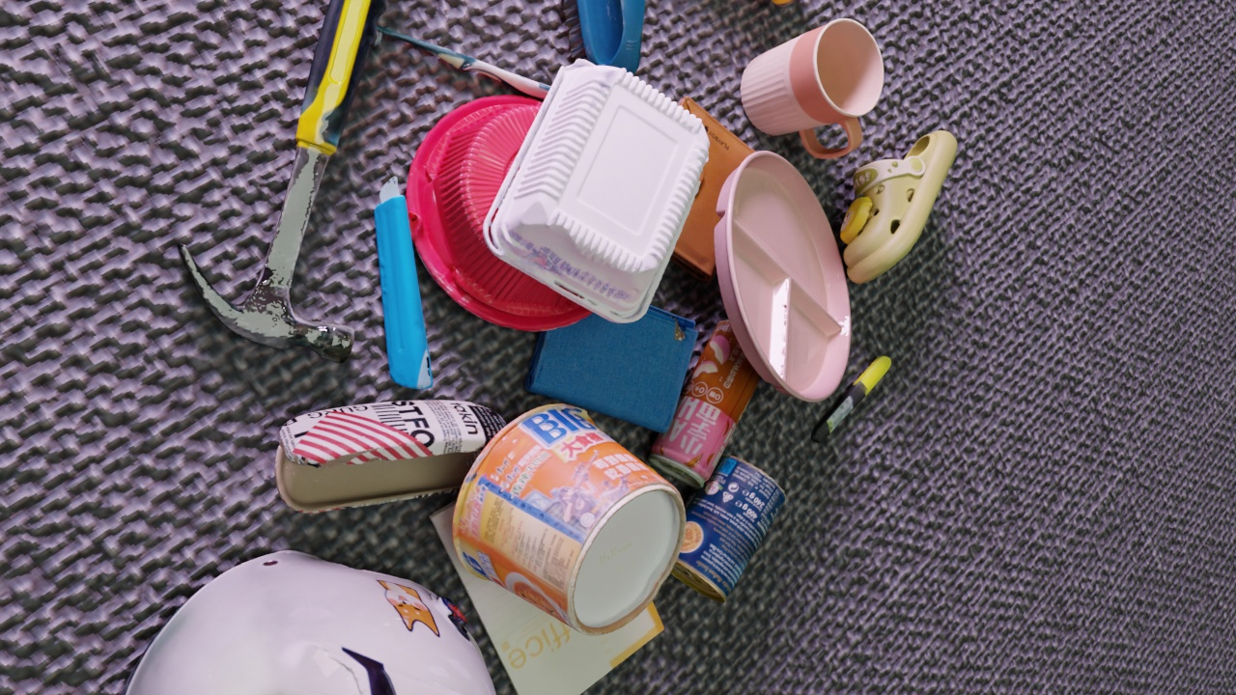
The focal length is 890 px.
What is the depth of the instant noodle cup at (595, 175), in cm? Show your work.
Opposite edges: (654, 89), (552, 290)
Real size ≈ 16.3 cm
Apparent size = √((654 - 552)² + (290 - 89)²) = 225 px
Depth = focal length · real size / apparent size = 890 · 16.3 / 225 = 64.5 cm
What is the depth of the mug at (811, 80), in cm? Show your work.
Opposite edges: (740, 88), (882, 88)
Real size ≈ 13.0 cm
Apparent size = 882 - 740 = 142 px
Depth = focal length · real size / apparent size = 890 · 13.0 / 142 = 81.5 cm
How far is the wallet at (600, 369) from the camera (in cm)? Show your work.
Opposite edges: (540, 334), (684, 380)
Real size ≈ 12.8 cm
Apparent size = √((684 - 540)² + (380 - 334)²) = 151 px
Depth = focal length · real size / apparent size = 890 · 12.8 / 151 = 75.4 cm
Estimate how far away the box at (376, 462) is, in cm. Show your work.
Opposite edges: (275, 456), (504, 425)
Real size ≈ 16.9 cm
Apparent size = √((504 - 275)² + (456 - 425)²) = 231 px
Depth = focal length · real size / apparent size = 890 · 16.9 / 231 = 65.1 cm
